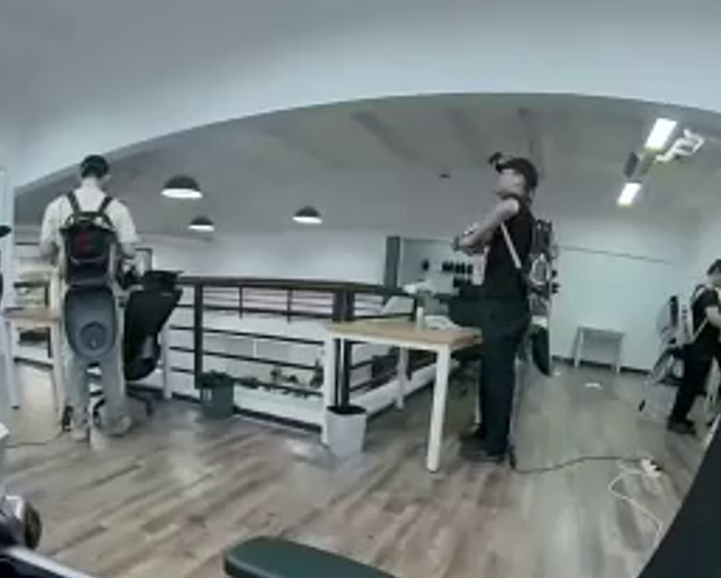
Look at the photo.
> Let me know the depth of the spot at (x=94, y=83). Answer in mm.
3986
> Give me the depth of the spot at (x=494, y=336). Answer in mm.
2366
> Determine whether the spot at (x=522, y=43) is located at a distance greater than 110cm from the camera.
Yes.
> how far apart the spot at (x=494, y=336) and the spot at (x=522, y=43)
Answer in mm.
1724
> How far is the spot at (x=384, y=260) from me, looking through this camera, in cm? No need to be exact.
500
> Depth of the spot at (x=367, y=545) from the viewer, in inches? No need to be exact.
57
